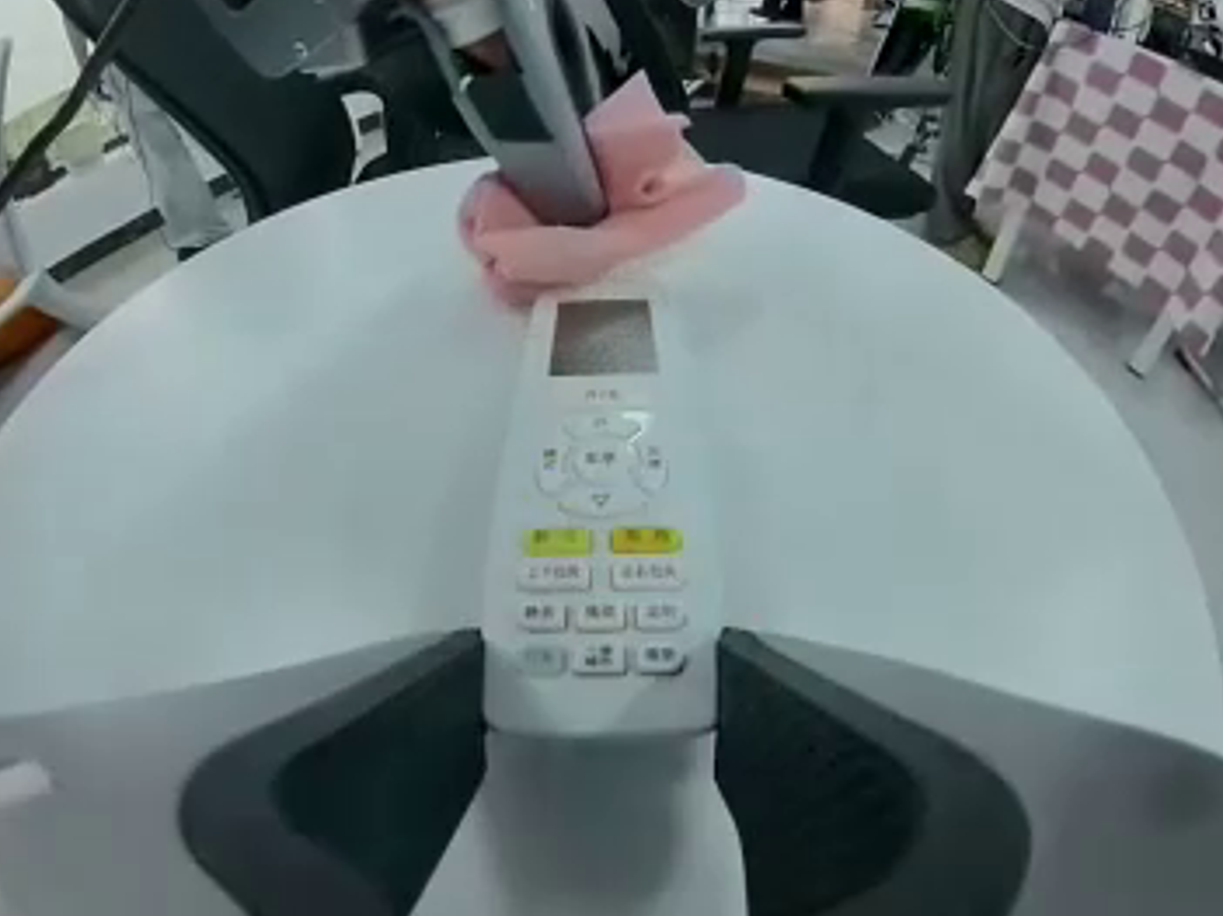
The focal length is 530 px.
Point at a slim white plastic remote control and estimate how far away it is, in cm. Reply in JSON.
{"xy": [601, 586], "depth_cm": 10.6}
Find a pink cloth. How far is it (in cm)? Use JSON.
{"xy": [663, 196], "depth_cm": 19.7}
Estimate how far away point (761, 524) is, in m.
0.15
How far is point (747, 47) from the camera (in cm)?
97.9
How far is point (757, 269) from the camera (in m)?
0.24
